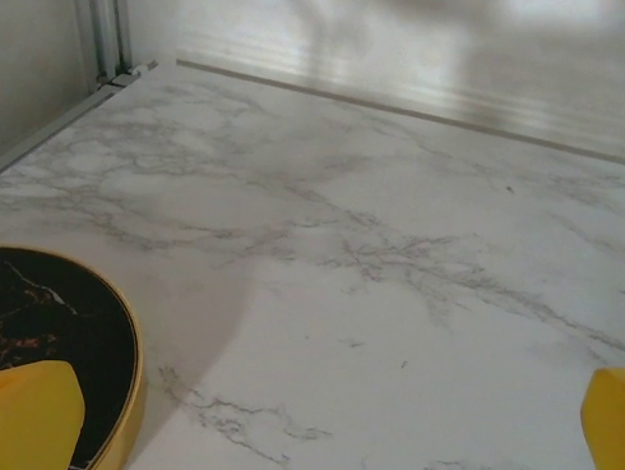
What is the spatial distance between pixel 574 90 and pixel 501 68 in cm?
6.6

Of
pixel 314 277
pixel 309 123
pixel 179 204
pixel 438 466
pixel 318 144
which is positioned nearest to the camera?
pixel 438 466

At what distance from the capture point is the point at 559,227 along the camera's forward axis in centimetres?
34.9

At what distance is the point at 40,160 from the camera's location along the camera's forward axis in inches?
13.31

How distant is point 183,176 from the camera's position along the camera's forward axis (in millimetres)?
342

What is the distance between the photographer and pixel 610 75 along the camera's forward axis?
1.361 feet

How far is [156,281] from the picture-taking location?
26.5cm

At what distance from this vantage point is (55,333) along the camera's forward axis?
208 mm

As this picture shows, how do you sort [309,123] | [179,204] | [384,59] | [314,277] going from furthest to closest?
[384,59] → [309,123] → [179,204] → [314,277]

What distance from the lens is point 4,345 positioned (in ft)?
0.659

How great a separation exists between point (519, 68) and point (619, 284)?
0.216 metres

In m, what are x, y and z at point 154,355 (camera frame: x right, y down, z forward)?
(-0.072, 0.055, 0.229)

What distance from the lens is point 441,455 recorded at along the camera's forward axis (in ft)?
0.679

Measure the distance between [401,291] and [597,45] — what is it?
291 millimetres

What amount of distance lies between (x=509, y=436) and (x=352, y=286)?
0.108m

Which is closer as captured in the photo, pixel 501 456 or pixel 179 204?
pixel 501 456

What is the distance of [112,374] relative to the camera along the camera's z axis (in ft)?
0.642

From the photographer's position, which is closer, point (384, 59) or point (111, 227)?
point (111, 227)

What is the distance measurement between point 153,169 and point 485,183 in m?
0.246

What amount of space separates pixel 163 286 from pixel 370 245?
124mm

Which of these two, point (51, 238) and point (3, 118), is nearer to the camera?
point (51, 238)

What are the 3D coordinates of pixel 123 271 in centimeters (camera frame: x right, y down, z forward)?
(-10.1, 1.9, 26.8)

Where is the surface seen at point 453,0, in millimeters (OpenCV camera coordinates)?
(117, -195, 410)
